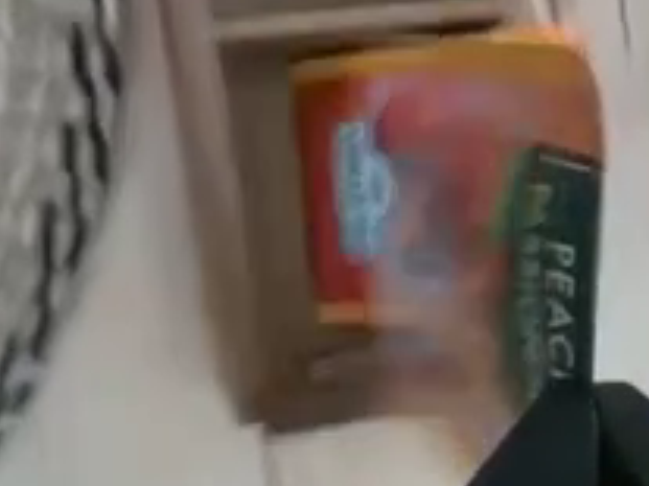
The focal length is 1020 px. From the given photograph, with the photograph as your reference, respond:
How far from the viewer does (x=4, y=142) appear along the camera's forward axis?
0.249 metres

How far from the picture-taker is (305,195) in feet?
0.752

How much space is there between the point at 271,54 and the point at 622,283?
0.417 ft

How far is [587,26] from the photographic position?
282 mm

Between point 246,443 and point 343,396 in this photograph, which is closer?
point 343,396

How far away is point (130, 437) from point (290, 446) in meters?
0.040

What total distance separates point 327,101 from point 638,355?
0.425ft

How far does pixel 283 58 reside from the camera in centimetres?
22.7

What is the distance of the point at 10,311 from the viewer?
0.252m

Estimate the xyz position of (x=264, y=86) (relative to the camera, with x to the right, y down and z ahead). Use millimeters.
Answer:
(-12, -34, 228)

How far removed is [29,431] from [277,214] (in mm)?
84

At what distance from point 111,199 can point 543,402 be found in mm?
179

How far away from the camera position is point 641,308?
0.947 ft

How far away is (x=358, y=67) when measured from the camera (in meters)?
0.215

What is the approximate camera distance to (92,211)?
255 millimetres

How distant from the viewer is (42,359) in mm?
257

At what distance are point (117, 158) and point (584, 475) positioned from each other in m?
0.197

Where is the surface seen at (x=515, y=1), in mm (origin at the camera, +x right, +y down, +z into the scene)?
(43, -54, 225)

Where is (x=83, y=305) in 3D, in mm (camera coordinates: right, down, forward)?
(-57, 15, 259)

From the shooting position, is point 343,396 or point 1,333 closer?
point 343,396
